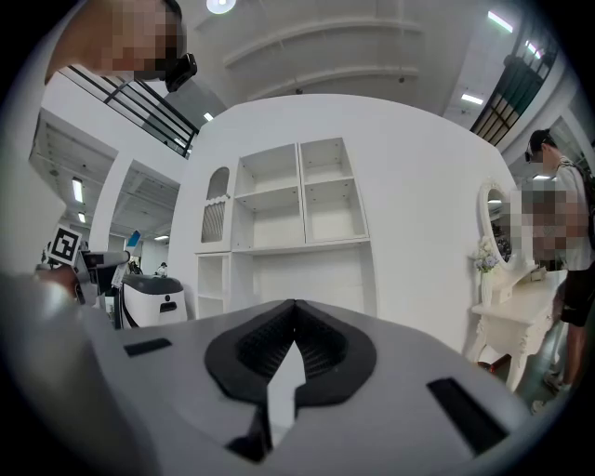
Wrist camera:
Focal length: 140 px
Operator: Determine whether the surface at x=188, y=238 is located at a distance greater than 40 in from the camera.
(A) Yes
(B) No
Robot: A
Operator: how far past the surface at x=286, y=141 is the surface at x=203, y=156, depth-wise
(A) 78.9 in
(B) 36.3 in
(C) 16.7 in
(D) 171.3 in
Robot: C
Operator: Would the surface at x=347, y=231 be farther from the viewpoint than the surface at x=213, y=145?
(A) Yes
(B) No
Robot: B
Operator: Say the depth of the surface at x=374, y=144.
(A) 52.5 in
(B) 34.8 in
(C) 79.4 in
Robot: B
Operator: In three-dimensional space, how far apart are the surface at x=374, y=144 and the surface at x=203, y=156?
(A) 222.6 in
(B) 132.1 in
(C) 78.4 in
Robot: C
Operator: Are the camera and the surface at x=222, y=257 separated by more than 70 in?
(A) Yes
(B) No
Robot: B
